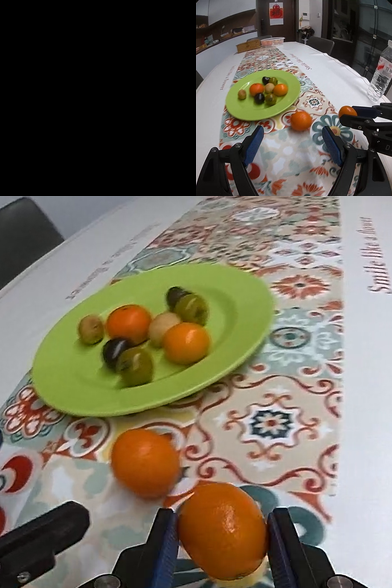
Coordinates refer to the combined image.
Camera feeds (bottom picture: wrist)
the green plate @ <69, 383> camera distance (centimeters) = 26
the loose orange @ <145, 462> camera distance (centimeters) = 18
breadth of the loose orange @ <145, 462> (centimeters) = 4
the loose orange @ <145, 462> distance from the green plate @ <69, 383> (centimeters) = 13
